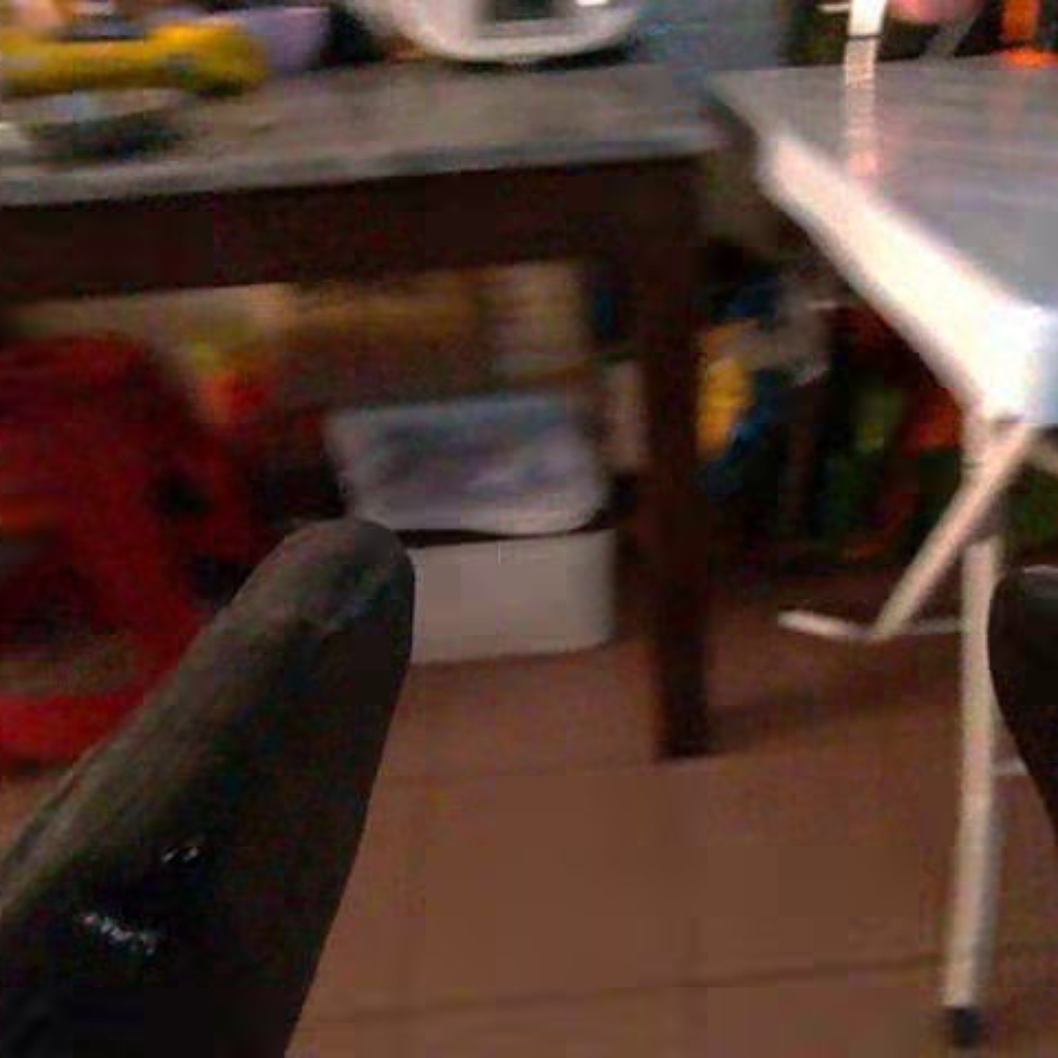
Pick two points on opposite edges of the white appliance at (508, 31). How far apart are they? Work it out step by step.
Actual size ≈ 24.7 cm
Edge pixels: (404, 31), (633, 31)
Size in pixels = 633 − 404 = 229 px
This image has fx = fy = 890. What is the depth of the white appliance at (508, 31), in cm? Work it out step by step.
Distance from the camera = focal length × actual size ÷ size in pixels = 890 × 24.7 ÷ 229 = 96.0 cm
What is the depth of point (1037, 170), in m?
0.45
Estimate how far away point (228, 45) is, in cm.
92.3
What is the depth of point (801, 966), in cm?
86.9
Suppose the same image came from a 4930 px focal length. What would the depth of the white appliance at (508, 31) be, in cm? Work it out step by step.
Distance from the camera = focal length × actual size ÷ size in pixels = 4930 × 24.7 ÷ 229 = 531.8 cm
